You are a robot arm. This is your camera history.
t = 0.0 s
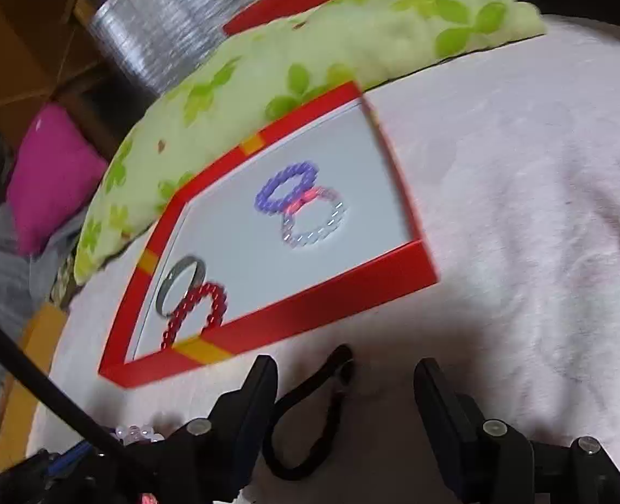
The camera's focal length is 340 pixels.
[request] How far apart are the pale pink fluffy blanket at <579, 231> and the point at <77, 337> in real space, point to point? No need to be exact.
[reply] Straight-line distance, the pale pink fluffy blanket at <579, 231> to the point at <77, 337>: 0.60 m.
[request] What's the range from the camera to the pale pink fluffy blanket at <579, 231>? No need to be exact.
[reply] The pale pink fluffy blanket at <579, 231> has a depth from the camera of 0.12 m.
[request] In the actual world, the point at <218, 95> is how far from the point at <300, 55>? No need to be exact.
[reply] In the real scene, the point at <218, 95> and the point at <300, 55> are separated by 0.12 m, point to point.
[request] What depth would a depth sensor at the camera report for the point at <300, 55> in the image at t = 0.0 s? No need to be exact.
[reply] The point at <300, 55> in the image at t = 0.0 s lies at roughly 0.35 m from the camera.
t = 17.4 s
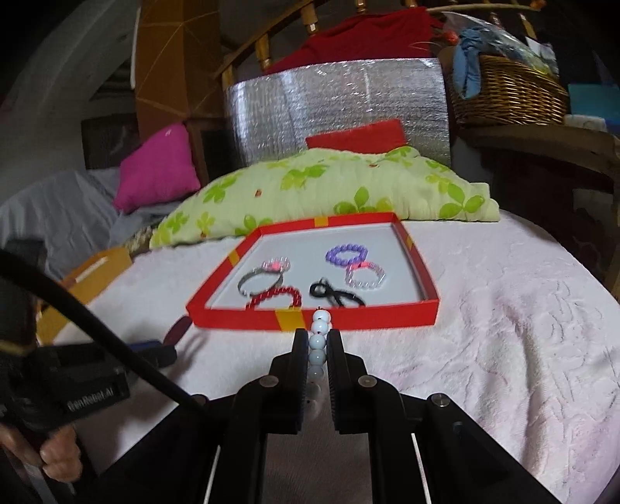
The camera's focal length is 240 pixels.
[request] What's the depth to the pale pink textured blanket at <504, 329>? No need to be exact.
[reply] The scene depth at the pale pink textured blanket at <504, 329> is 0.17 m.
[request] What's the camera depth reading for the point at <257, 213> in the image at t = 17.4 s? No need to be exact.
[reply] The camera's distance to the point at <257, 213> in the image at t = 17.4 s comes out to 0.50 m.
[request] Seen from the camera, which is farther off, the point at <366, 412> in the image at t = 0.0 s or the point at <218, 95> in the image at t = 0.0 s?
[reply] Between the point at <366, 412> in the image at t = 0.0 s and the point at <218, 95> in the image at t = 0.0 s, the one lying at greater depth is the point at <218, 95> in the image at t = 0.0 s.
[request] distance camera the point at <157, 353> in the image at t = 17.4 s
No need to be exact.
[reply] By my estimate, the point at <157, 353> in the image at t = 17.4 s is 0.15 m from the camera.
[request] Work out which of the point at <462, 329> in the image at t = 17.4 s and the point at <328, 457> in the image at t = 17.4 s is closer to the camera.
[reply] For the point at <462, 329> in the image at t = 17.4 s versus the point at <328, 457> in the image at t = 17.4 s, closer to the camera is the point at <328, 457> in the image at t = 17.4 s.
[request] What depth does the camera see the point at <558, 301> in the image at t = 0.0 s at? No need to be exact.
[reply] The point at <558, 301> in the image at t = 0.0 s lies at roughly 0.11 m from the camera.
